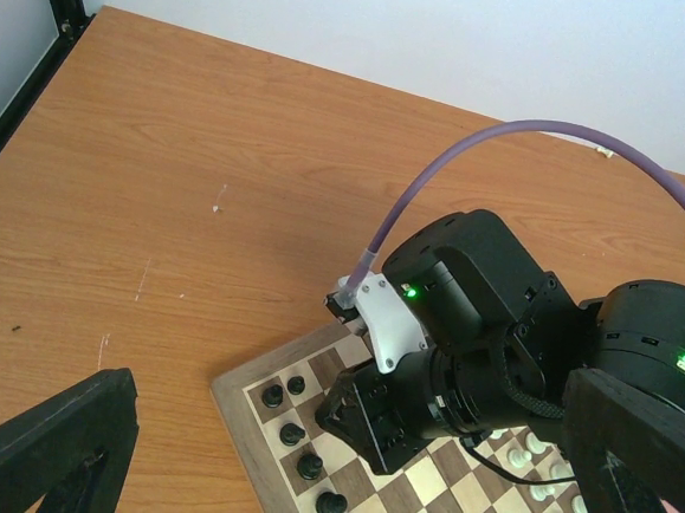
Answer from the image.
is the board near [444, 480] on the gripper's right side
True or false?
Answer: True.
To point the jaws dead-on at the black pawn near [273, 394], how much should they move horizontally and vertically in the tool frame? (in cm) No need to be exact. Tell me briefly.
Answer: The gripper should go 6 centimeters left and 21 centimeters down.
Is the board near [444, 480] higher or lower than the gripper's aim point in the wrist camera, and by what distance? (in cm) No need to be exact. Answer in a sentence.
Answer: In the end effector's frame, the board near [444, 480]'s up/down displacement from the approach line is 29 centimeters down.
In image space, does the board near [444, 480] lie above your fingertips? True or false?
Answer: False.
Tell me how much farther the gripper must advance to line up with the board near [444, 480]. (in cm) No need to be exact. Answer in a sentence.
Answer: The along-axis distance from the fingertips to the board near [444, 480] works out to 20 centimeters.
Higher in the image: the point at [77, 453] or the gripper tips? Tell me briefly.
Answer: In the image, the gripper tips appear higher than the point at [77, 453].
